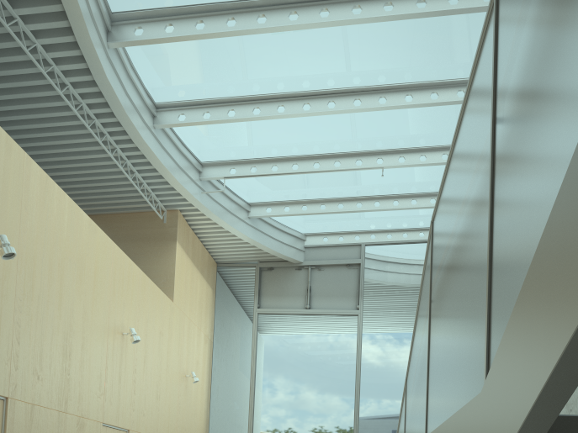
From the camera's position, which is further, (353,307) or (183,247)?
(353,307)

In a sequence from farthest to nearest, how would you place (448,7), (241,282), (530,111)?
(241,282)
(448,7)
(530,111)

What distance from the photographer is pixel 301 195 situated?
40.4 feet

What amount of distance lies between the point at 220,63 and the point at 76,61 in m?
1.67

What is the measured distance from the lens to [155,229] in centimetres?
1131

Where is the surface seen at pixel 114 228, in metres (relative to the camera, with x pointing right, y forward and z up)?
(-2.67, 11.38, -0.19)

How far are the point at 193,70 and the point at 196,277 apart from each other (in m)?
4.44

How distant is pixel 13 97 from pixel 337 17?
343 cm

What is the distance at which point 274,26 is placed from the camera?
768cm

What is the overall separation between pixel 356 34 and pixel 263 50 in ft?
3.24

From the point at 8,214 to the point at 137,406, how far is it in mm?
3740

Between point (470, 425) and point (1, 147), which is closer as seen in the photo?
point (470, 425)

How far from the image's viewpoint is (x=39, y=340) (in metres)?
6.32

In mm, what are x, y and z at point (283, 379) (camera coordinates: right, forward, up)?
(-93, 13228, -2960)

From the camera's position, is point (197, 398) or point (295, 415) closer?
point (197, 398)

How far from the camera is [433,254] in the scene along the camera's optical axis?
128 inches

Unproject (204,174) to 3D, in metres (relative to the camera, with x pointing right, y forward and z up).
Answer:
(-1.23, 11.05, 0.56)

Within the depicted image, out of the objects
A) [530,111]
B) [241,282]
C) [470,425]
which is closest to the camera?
[530,111]

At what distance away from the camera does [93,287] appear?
7694 mm

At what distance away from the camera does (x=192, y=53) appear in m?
8.48

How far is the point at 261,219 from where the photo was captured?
13.0 meters

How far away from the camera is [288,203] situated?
41.4ft

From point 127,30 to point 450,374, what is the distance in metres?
6.30
